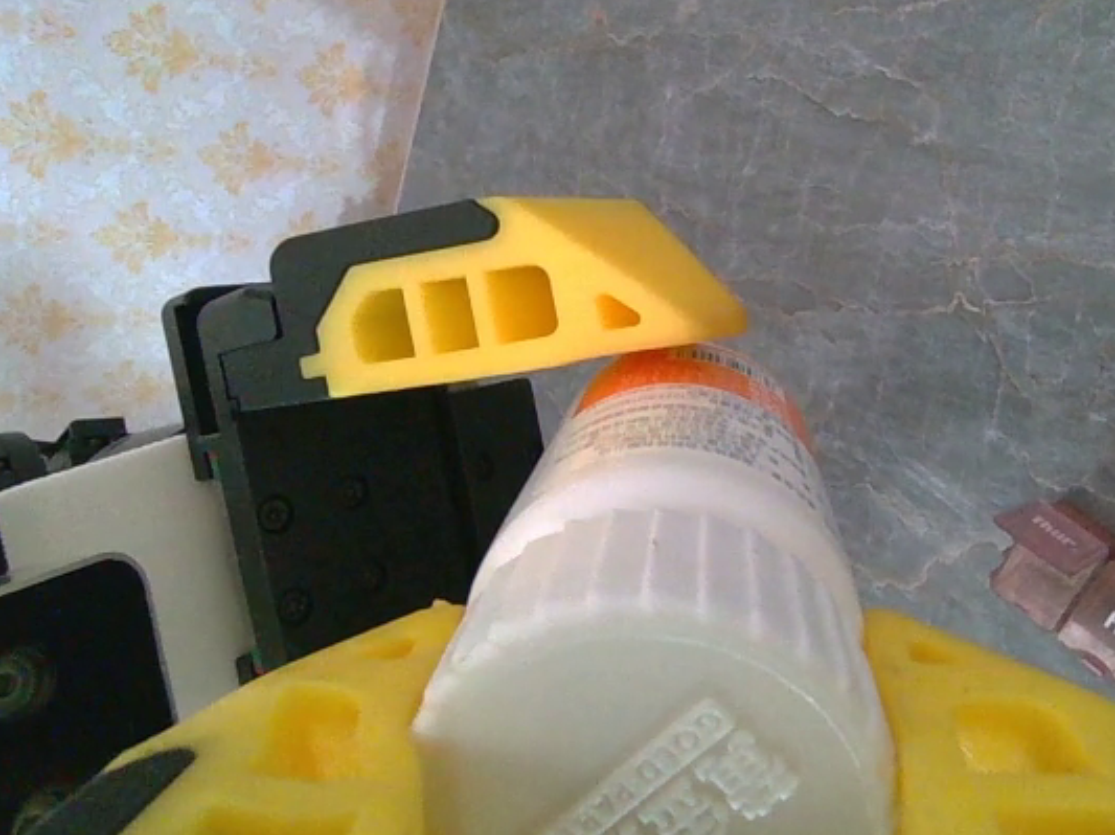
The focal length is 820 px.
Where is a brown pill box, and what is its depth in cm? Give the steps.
Pixel: (1061, 551)
Edges: (1009, 600), (1075, 509)
Span in the image = sqrt((1075 - 1009)^2 + (600 - 509)^2) = 112 px
True span ≈ 4.0 cm
Distance from the camera = focal length * true span / span in the image = 820 * 4.0 / 112 = 29.3 cm
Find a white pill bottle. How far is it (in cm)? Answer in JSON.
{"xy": [651, 691], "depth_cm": 6.7}
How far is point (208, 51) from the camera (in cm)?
57.9
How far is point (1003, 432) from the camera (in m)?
0.312
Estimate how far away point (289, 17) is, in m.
0.601
